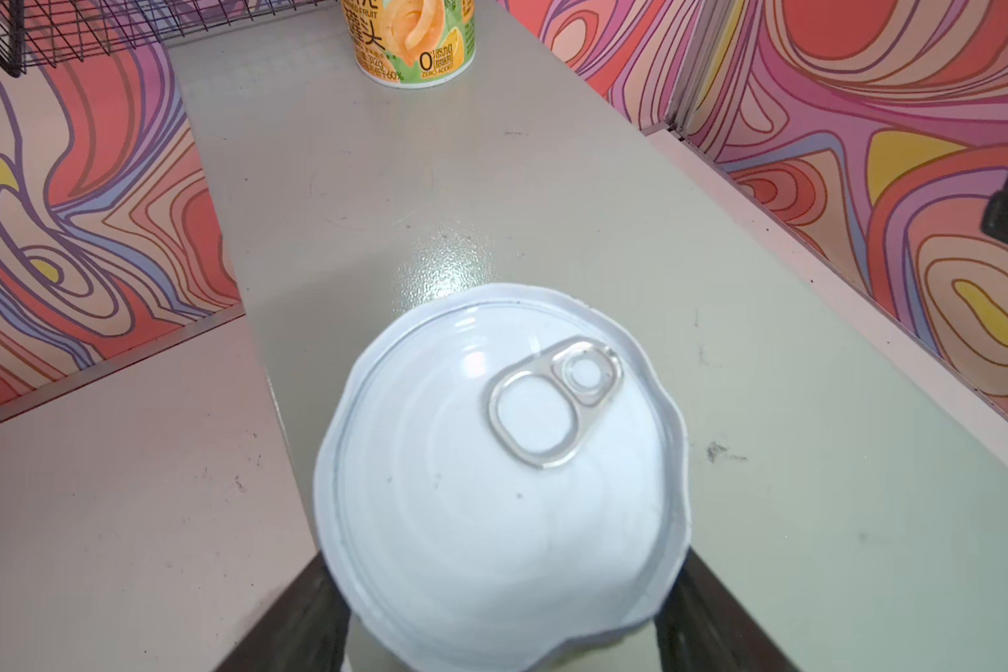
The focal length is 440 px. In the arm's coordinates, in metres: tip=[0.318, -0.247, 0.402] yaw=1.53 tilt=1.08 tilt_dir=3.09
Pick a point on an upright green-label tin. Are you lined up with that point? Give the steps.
Upright green-label tin: pixel (507, 471)
Spot straight below the gripper: (495, 566)
Error right in the picture ≈ 0.002 m
Error up in the picture ≈ 0.011 m
Picture right, in the arm's axes = (cos(yaw), sin(yaw)) = (cos(1.53), sin(1.53)) = (0.041, 0.999)
Picture up, in the arm's axes = (-sin(yaw), cos(yaw)) = (-0.999, 0.041)
Move = error right × picture right + error up × picture up = 0.002 × (0.041, 0.999) + 0.011 × (-0.999, 0.041) = (-0.011, 0.002) m
Target = tip + move = (0.318, -0.247) + (-0.011, 0.002) = (0.307, -0.245) m
Length of the move = √((-0.011)² + 0.002²) = 0.011 m
Lined up (within 0.02 m)? 0.011 < 0.02, so yes
